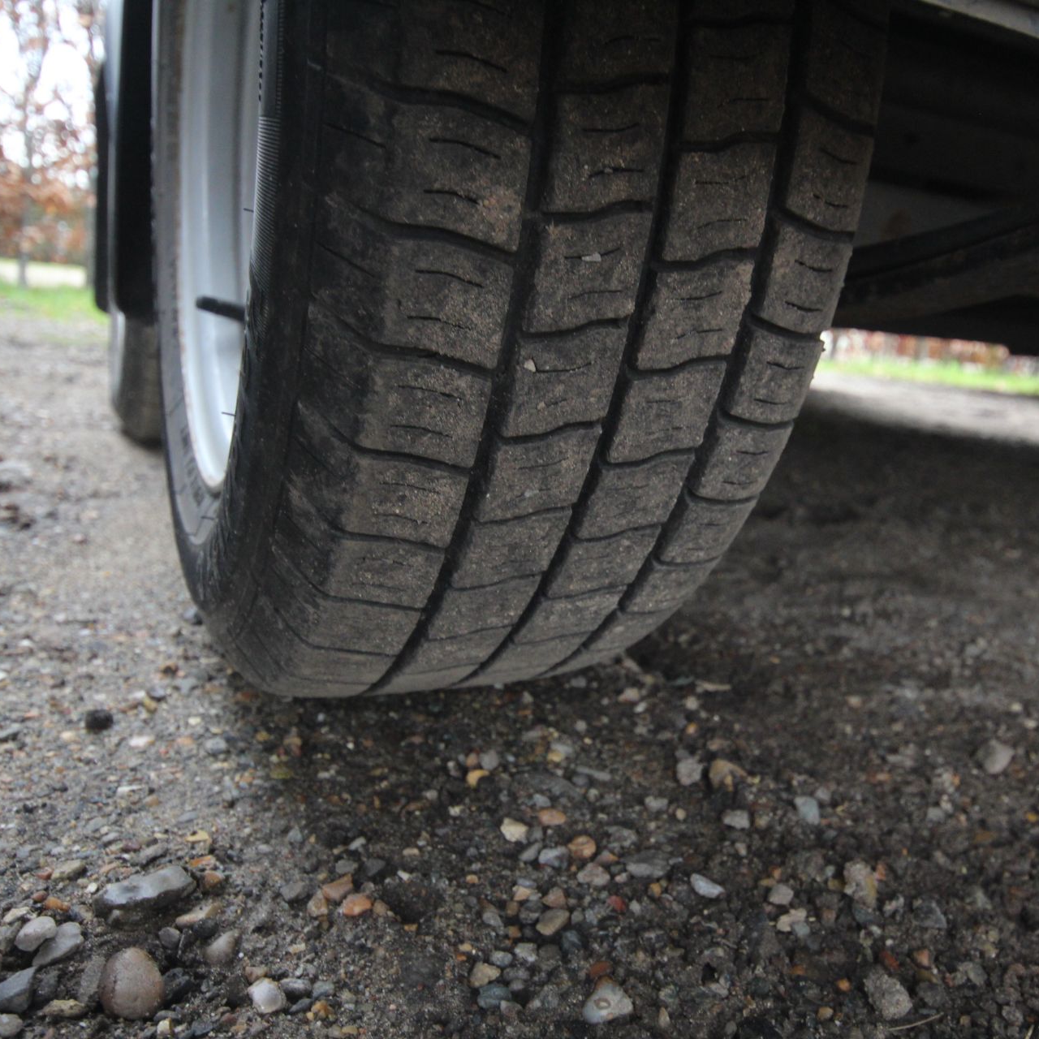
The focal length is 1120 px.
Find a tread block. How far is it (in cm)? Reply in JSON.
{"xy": [424, 164], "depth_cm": 23.6}
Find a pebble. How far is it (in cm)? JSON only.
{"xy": [145, 891], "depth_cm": 29.5}
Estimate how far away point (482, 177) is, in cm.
24.1
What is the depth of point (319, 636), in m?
0.305
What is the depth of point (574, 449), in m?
0.284
